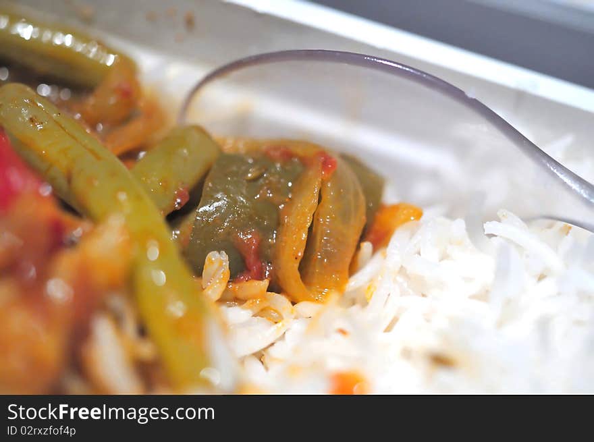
The physical width of the green bean @ (176,166) comes out to 1 centimetre.
Looking through the camera, the green bean @ (176,166) is about 15 centimetres away.
